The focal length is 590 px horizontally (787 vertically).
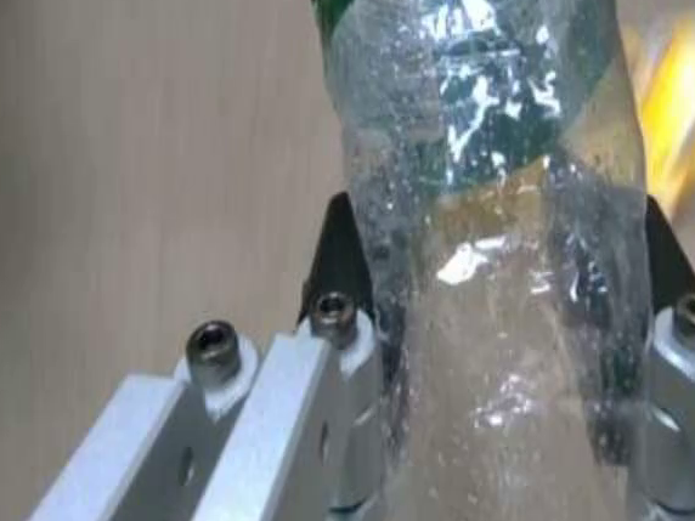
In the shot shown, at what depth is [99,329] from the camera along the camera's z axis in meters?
0.180

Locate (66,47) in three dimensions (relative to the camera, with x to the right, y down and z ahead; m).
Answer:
(-0.110, -0.064, 0.249)

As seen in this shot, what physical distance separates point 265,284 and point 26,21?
0.139 meters

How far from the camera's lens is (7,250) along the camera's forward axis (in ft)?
0.622

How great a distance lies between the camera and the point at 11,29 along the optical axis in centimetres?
24.8

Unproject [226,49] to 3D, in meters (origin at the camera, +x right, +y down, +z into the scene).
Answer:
(-0.053, -0.071, 0.269)

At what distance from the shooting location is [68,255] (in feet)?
0.630

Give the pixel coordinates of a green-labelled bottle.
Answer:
(452, 11)

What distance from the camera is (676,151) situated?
253mm

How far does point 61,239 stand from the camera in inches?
7.69

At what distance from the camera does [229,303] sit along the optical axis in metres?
0.192

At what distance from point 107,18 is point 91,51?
0.021m

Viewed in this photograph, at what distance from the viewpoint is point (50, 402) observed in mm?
166

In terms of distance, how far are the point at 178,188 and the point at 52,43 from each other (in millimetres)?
81
